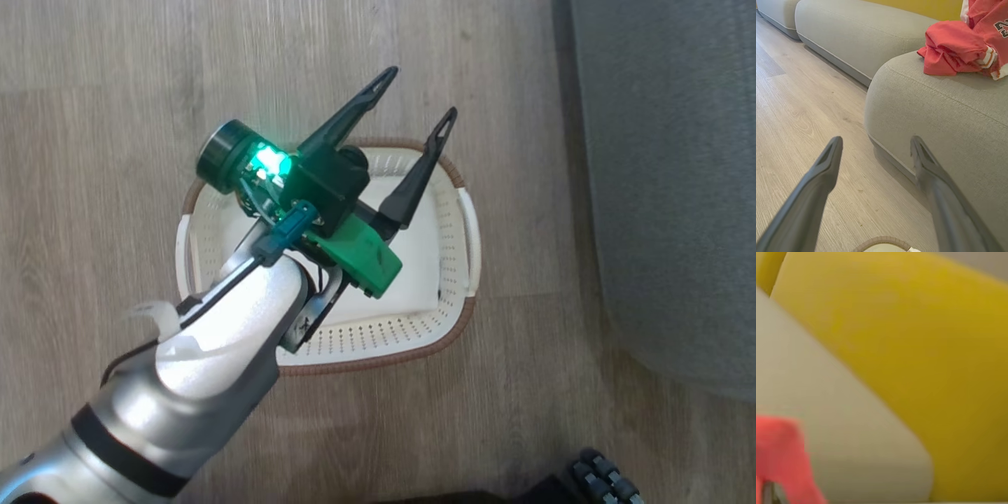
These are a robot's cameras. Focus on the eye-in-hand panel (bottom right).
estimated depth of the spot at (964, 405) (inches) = 32.6
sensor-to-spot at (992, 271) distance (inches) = 47.1
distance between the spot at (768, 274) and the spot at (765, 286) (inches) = 2.1
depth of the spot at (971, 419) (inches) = 32.0
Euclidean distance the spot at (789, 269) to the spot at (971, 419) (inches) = 37.6
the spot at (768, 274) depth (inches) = 61.3
